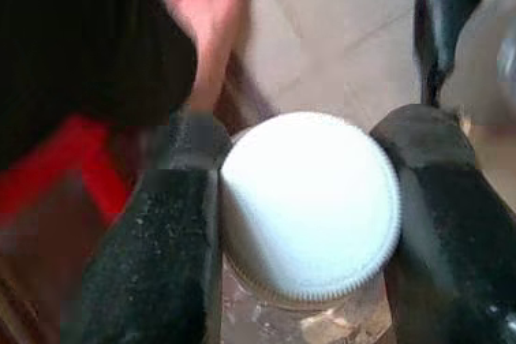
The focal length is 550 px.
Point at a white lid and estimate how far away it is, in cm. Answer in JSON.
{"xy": [309, 212], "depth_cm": 7.6}
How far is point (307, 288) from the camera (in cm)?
7.4
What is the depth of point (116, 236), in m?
0.065
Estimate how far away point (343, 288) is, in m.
0.074
